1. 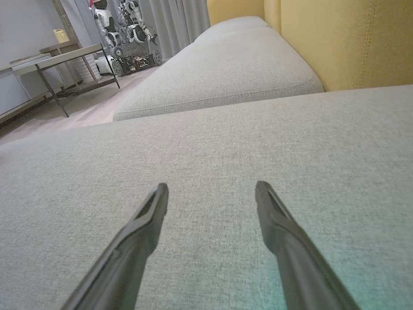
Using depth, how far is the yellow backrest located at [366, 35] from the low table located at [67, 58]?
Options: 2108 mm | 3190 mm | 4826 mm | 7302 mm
2108 mm
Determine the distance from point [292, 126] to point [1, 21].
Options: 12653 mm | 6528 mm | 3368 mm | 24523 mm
3368 mm
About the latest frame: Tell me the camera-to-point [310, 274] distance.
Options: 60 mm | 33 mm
60 mm
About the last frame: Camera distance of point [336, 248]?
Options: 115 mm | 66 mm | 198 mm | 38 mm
115 mm
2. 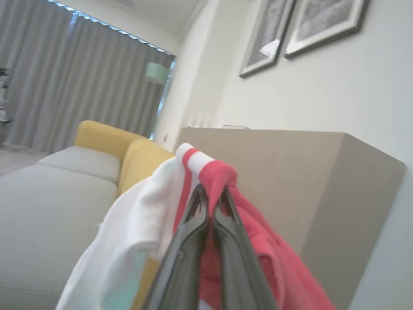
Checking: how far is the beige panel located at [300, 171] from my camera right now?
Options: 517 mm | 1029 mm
517 mm
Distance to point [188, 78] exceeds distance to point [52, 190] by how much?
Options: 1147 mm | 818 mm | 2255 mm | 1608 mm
1147 mm
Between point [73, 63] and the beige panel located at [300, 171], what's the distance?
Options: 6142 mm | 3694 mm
3694 mm
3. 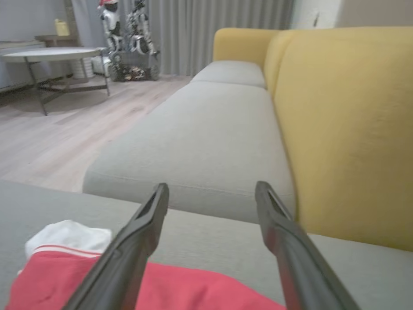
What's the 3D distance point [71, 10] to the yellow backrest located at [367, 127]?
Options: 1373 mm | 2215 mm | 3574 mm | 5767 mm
3574 mm
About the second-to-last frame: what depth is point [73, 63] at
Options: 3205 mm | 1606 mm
3205 mm
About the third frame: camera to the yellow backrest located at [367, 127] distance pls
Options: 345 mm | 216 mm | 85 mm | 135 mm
345 mm
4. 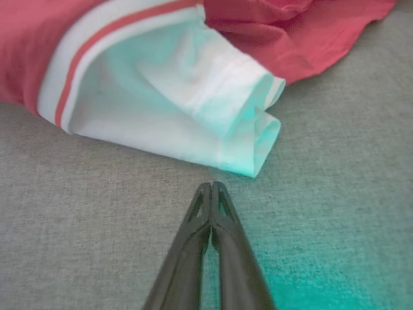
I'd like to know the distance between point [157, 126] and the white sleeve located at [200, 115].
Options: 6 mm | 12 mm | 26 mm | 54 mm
26 mm
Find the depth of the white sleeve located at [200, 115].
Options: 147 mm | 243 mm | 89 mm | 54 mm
89 mm
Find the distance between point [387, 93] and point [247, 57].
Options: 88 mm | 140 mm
88 mm
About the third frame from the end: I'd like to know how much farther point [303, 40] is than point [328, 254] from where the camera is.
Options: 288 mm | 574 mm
574 mm
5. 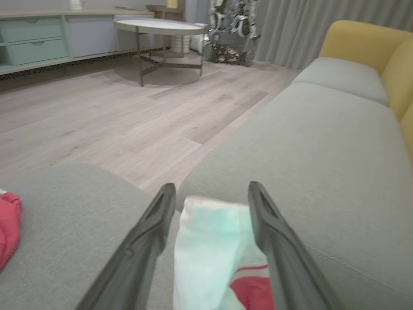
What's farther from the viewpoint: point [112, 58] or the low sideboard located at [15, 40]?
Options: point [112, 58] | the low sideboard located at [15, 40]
point [112, 58]
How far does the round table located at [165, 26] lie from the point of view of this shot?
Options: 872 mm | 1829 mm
1829 mm
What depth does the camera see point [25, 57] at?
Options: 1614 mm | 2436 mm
1614 mm
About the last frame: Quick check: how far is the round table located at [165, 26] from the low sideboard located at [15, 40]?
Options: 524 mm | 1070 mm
1070 mm
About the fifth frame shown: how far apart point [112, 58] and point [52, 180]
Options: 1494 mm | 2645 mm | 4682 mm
2645 mm
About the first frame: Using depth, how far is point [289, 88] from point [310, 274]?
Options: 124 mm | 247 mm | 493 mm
493 mm
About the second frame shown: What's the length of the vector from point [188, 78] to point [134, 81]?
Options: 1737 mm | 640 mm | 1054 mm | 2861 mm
1737 mm
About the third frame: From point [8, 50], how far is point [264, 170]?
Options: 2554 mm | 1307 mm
2554 mm
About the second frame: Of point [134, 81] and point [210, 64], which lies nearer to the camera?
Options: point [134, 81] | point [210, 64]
point [210, 64]
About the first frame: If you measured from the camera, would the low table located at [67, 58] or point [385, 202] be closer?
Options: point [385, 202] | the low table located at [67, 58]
point [385, 202]
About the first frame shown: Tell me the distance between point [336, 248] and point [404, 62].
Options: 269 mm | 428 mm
428 mm
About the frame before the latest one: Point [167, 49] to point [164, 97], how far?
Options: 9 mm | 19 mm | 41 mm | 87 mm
19 mm
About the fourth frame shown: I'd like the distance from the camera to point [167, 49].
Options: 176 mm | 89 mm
89 mm
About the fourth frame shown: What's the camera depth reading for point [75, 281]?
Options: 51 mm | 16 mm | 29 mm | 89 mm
89 mm
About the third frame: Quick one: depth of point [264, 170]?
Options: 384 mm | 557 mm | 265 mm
557 mm
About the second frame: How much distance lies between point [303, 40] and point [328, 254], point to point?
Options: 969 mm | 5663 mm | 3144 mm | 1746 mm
969 mm
